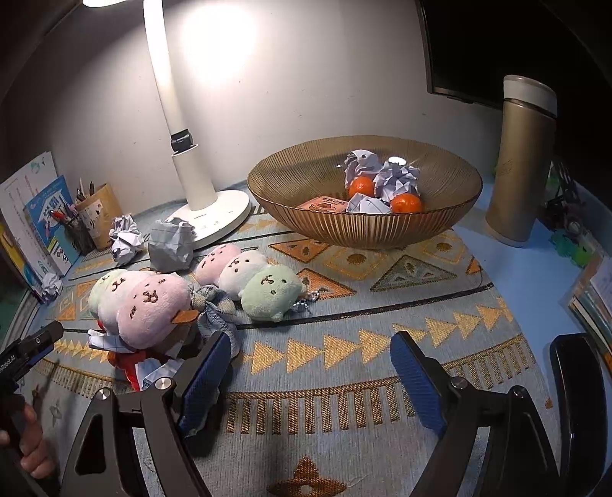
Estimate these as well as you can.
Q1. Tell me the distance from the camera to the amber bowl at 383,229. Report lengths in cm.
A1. 16.1 cm.

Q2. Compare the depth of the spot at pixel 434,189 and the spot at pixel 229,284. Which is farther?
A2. The spot at pixel 434,189.

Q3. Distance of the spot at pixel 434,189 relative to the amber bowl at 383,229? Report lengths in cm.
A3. 18.2 cm.

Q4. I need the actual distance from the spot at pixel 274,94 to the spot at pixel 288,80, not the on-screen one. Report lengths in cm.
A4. 3.3 cm.

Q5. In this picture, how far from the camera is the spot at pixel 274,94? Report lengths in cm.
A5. 29.7 cm.

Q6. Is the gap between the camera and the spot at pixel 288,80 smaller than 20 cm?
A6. No.

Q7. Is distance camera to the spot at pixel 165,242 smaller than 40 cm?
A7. Yes.

